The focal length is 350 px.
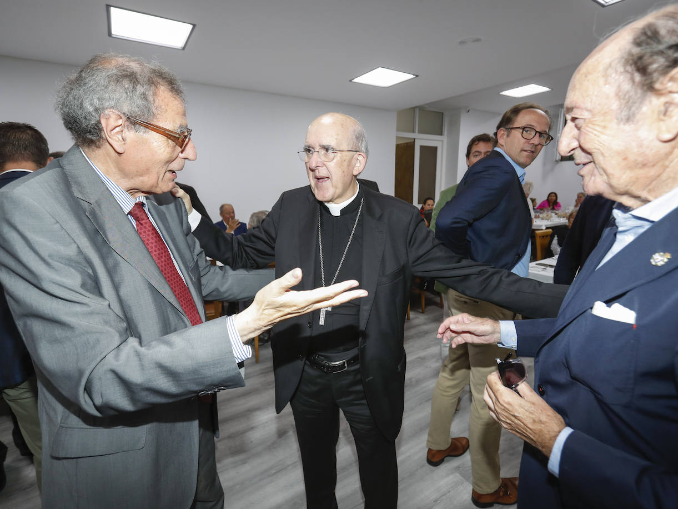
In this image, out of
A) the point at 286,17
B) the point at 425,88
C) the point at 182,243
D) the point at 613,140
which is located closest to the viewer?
the point at 613,140

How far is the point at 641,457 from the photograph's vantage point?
2.53 ft

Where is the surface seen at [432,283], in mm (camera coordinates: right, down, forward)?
(608, 191, 2279)

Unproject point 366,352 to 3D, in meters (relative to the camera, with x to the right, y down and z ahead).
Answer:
(0.12, 0.42, 1.48)

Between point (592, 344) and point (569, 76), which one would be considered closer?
point (592, 344)

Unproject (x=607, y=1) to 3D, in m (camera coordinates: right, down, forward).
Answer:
(2.65, -2.50, 3.46)

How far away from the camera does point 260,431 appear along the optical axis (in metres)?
2.72

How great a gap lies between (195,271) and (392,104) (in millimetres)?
7363

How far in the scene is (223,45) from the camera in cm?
432

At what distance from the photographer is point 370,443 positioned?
5.30 ft

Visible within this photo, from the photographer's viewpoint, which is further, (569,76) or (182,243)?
(569,76)

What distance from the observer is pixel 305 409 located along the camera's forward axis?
1.63 metres

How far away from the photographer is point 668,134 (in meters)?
0.72

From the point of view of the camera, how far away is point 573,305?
0.90 m

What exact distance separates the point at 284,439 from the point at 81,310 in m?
2.20

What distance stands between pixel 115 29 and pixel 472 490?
5.43 m

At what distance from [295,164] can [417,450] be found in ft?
19.5

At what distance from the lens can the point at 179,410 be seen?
1.15 meters

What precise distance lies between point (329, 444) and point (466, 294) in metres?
0.98

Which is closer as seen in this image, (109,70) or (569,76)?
(109,70)

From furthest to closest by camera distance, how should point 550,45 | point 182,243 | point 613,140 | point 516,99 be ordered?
point 516,99
point 550,45
point 182,243
point 613,140

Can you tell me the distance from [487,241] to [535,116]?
0.86 m

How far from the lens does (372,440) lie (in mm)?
1611
